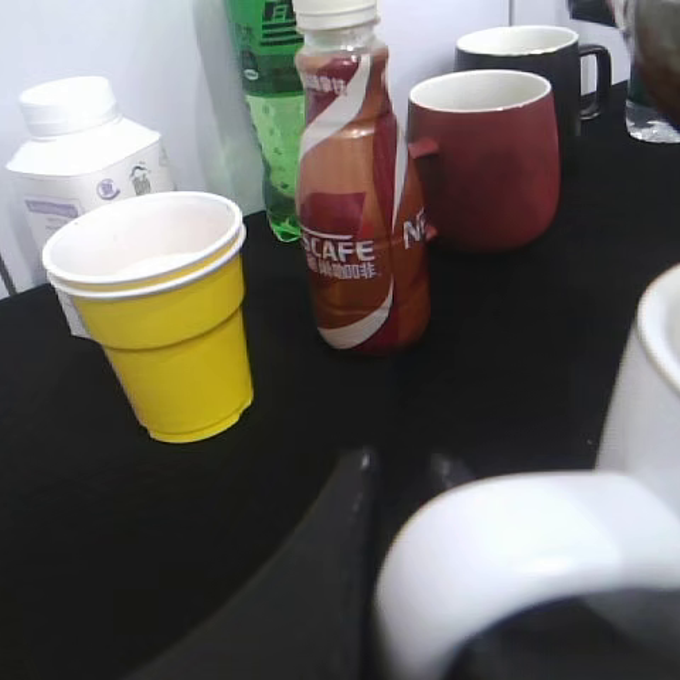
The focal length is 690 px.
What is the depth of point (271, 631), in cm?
6.5
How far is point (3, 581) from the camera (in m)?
0.225
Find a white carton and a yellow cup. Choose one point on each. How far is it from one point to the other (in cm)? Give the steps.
White carton: at (80, 156), depth: about 29.7 cm
Yellow cup: at (166, 318), depth: about 24.1 cm
Gap across the image: about 8.7 cm
Depth gap = 29.7 - 24.1 = 5.6 cm
Straight-line distance = sqrt(gap across the image^2 + depth gap^2) = sqrt(8.7^2 + 5.6^2) = 10.3 cm
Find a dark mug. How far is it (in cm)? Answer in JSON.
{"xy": [526, 64], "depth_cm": 42.5}
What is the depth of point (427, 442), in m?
0.260
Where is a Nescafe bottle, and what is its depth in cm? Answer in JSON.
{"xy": [356, 200], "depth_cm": 27.6}
